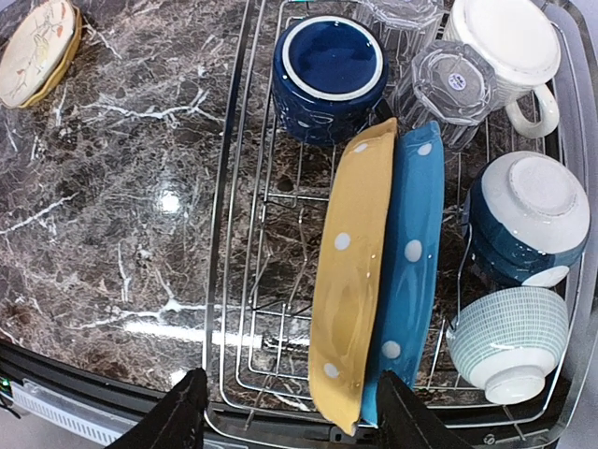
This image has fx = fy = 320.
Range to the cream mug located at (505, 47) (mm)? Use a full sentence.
In this image, the depth of the cream mug located at (505, 47) is roughly 178 mm.

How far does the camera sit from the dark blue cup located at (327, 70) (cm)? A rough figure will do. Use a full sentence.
The distance between the lens and the dark blue cup located at (327, 70) is 20 cm.

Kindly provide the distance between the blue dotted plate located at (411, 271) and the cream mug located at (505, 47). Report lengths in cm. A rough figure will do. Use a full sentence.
Going straight from the blue dotted plate located at (411, 271) to the cream mug located at (505, 47) covers 20 cm.

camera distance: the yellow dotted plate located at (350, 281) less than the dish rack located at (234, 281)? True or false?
True.

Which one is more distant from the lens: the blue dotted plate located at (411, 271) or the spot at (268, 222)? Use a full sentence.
Measured from the camera, the farther of the blue dotted plate located at (411, 271) and the spot at (268, 222) is the spot at (268, 222).

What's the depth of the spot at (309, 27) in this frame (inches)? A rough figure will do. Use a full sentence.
The distance between the lens and the spot at (309, 27) is 8 in.

